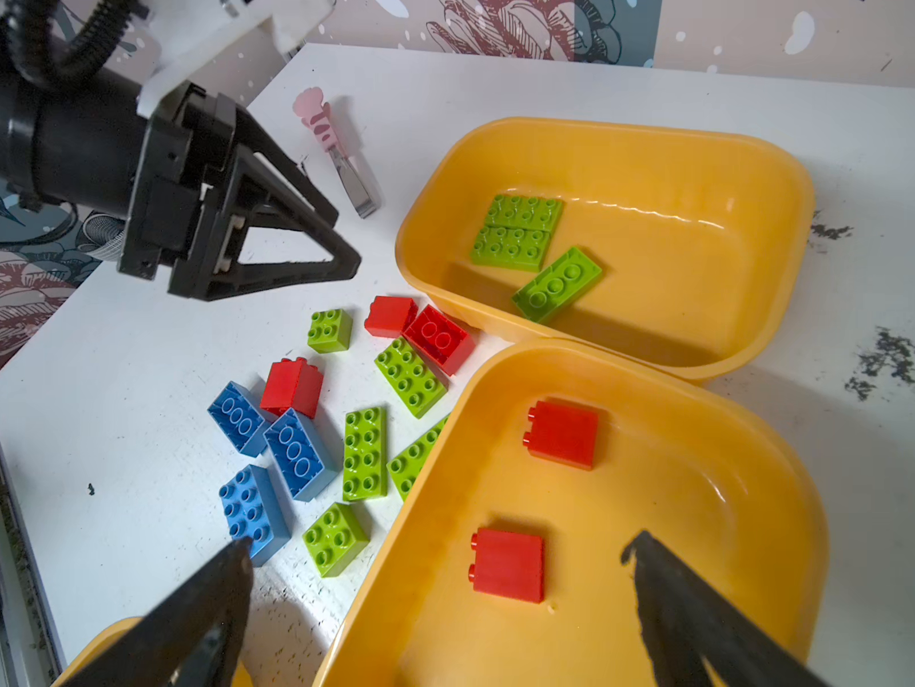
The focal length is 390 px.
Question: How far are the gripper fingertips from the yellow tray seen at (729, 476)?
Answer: Approx. 190 millimeters

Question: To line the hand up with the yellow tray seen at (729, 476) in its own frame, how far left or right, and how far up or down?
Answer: Right: 153 millimeters and down: 67 millimeters

